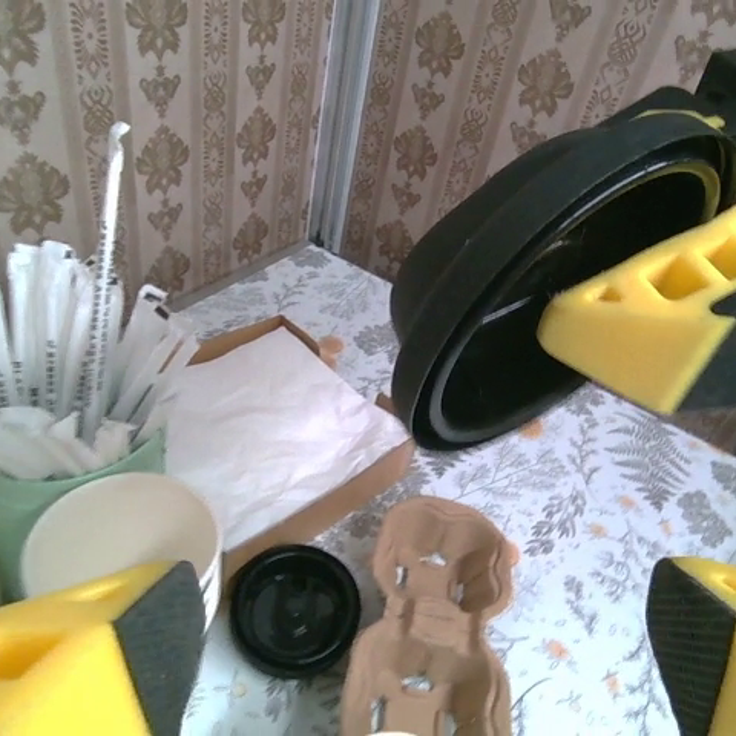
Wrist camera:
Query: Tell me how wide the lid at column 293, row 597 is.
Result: 8.7 centimetres
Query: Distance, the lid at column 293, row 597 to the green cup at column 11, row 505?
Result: 19.6 centimetres
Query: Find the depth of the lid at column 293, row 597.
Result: 42.9 centimetres
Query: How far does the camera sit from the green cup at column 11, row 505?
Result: 30.9 centimetres
